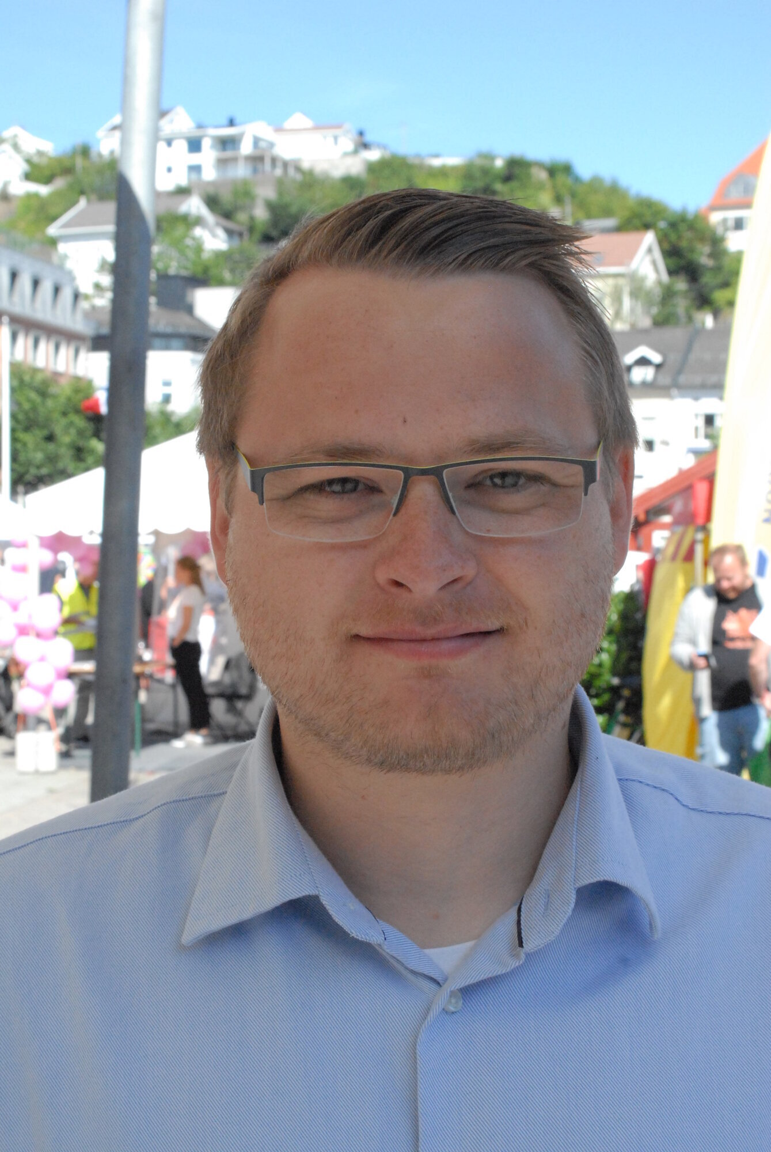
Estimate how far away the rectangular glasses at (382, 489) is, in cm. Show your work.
Endpoints: (244, 475), (598, 478)
Actual size ≈ 15.0 cm
Apparent size = sqrt((598 - 244)^2 + (478 - 475)^2) = 354 px
Focal length ≈ 1920 px
Depth = focal length * actual size / apparent size = 1920 * 15.0 / 354 = 81.4 cm
